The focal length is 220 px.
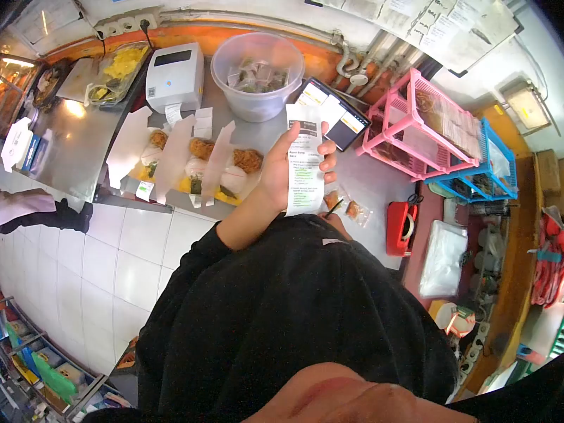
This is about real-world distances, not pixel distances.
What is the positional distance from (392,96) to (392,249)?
0.54m

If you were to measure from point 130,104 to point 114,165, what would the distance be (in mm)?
263

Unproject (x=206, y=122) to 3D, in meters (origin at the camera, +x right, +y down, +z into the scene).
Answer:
(-0.260, -0.314, 0.679)

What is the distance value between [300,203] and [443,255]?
758 mm

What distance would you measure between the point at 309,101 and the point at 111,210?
1.62m

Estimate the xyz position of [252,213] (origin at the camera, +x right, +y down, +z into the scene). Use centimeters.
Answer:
(-4.8, 0.3, 34.7)

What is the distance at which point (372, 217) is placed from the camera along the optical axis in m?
0.74

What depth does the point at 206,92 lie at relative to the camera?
0.68 m

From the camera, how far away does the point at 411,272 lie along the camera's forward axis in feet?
2.38

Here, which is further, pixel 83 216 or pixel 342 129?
pixel 83 216

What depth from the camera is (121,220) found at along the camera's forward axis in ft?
4.43

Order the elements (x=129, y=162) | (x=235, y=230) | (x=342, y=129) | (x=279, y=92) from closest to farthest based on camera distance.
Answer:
(x=235, y=230) < (x=279, y=92) < (x=129, y=162) < (x=342, y=129)

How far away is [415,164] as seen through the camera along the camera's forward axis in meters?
0.77

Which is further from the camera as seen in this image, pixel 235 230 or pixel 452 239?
pixel 452 239

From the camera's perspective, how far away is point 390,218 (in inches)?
28.76

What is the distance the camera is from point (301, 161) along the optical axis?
1.005 ft

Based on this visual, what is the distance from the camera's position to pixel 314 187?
315mm

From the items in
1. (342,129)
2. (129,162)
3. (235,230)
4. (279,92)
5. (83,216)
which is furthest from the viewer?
(83,216)

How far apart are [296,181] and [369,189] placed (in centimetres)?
52.2

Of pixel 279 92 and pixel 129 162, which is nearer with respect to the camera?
pixel 279 92

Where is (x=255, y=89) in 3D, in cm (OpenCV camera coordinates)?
(-8.2, -39.9, 62.3)

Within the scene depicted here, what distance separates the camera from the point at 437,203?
0.74 m

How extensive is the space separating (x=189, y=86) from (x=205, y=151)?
21.7 centimetres
